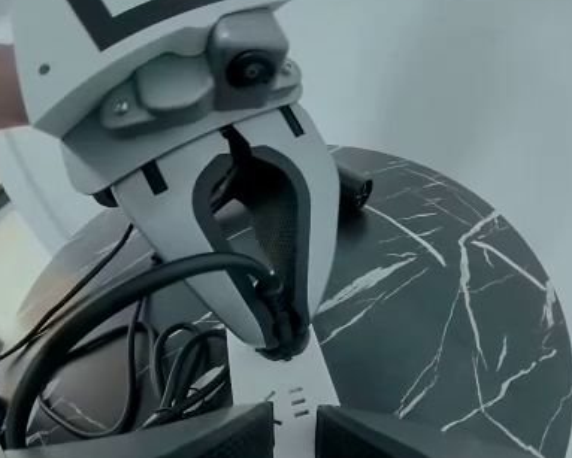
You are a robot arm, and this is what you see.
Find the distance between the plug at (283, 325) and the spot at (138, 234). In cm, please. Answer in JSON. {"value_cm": 29.4}
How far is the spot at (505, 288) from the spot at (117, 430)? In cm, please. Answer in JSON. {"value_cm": 35.3}
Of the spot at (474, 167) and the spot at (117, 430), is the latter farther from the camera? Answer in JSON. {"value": false}
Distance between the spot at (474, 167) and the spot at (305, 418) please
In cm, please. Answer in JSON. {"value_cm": 49.0}
